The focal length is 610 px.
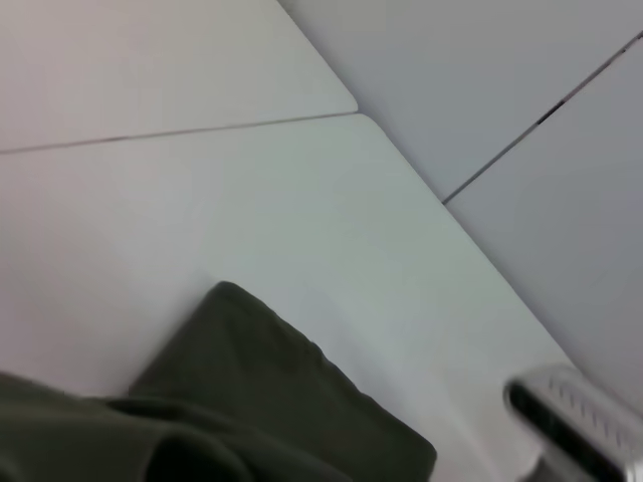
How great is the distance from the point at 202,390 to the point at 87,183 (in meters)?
0.186

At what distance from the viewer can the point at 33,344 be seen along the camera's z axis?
37.1 centimetres

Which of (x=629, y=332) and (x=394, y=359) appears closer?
(x=394, y=359)

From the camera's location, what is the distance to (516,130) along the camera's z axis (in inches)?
31.39

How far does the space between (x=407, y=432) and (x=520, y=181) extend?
16.58 inches

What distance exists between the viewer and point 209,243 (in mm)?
521

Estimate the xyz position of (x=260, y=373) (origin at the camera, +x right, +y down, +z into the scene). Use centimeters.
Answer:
(-4.1, 9.8, 46.9)

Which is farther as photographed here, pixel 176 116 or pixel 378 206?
pixel 378 206

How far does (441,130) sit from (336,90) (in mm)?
160

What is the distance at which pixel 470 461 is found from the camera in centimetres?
56.6

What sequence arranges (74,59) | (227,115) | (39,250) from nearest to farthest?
(39,250) → (74,59) → (227,115)

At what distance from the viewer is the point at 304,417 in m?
0.469

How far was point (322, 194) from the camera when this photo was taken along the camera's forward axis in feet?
2.247

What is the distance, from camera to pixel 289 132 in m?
0.724

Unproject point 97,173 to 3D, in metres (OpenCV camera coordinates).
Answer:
(-0.173, -0.057, 0.491)

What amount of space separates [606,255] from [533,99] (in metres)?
0.216

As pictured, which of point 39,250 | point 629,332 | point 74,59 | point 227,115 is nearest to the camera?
point 39,250

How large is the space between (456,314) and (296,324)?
0.838 ft

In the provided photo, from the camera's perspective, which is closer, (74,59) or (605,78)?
(74,59)

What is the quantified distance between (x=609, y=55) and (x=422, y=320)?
382mm

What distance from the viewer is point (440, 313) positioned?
0.688 metres

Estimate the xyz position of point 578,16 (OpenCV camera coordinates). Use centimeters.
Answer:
(30.9, -26.9, 72.6)

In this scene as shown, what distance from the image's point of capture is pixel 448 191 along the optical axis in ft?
2.860
